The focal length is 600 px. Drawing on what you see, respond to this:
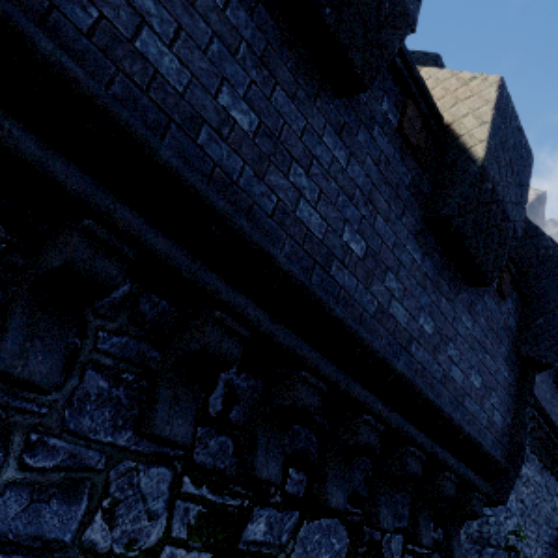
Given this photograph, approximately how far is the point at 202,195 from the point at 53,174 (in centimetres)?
81

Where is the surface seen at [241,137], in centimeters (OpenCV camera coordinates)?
(-21, -87, 383)

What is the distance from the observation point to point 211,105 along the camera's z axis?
11.9 feet

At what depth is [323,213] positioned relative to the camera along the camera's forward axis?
448 cm

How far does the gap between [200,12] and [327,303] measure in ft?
6.66

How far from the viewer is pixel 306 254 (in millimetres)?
4301

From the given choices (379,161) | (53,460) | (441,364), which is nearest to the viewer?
(53,460)

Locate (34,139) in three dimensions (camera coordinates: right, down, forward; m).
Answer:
(-1.08, -0.62, 2.89)

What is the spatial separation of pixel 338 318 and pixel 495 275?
2.81 meters

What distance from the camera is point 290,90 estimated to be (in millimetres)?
4220

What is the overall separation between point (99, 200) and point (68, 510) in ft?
5.55

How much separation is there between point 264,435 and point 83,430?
1.42 metres

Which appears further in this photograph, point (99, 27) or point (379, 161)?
point (379, 161)

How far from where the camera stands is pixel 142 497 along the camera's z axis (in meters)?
3.72

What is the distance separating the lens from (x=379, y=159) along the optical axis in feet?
16.9

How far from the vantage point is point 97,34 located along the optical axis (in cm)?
308

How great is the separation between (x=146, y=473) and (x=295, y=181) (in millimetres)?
2158

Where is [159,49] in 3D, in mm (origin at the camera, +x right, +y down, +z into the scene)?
(-611, -1208, 3362)

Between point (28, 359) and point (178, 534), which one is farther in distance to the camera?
point (178, 534)

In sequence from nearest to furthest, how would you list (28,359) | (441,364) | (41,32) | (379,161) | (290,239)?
(41,32) < (28,359) < (290,239) < (379,161) < (441,364)

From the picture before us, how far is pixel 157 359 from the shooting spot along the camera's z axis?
3.86 m

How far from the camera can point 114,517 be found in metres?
3.56

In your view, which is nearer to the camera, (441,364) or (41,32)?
(41,32)
